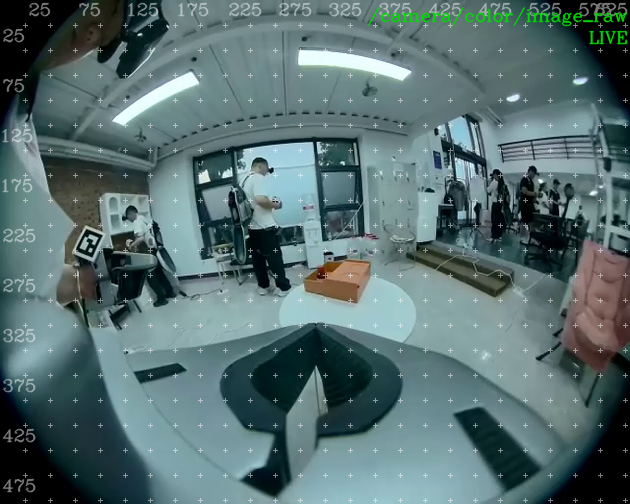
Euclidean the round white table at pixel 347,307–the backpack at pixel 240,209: 1.5 m
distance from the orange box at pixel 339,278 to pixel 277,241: 1.3 m
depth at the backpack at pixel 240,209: 1.5 m
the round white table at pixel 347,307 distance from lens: 0.5 m
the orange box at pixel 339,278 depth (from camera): 0.6 m
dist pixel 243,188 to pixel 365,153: 2.6 m
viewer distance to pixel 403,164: 2.4 m
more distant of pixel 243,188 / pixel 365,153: pixel 365,153
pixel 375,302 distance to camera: 0.5 m
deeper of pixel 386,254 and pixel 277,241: pixel 386,254
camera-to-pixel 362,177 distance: 3.0 m
